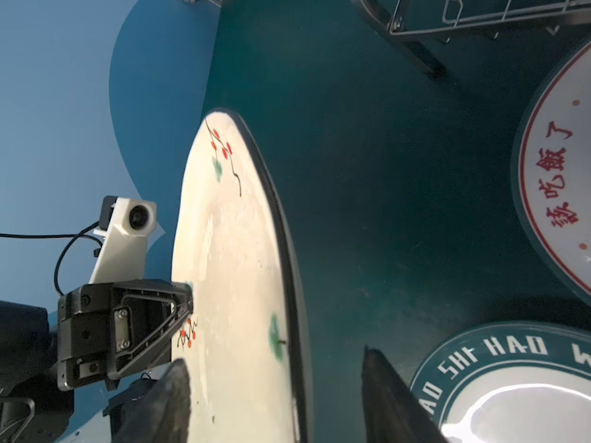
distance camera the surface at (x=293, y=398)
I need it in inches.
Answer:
3.3 inches
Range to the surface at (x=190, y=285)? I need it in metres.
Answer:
0.230 metres
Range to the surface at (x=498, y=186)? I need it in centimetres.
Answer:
26.2 centimetres
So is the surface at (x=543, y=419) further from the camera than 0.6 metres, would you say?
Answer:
No
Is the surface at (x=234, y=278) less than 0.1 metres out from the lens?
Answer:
No
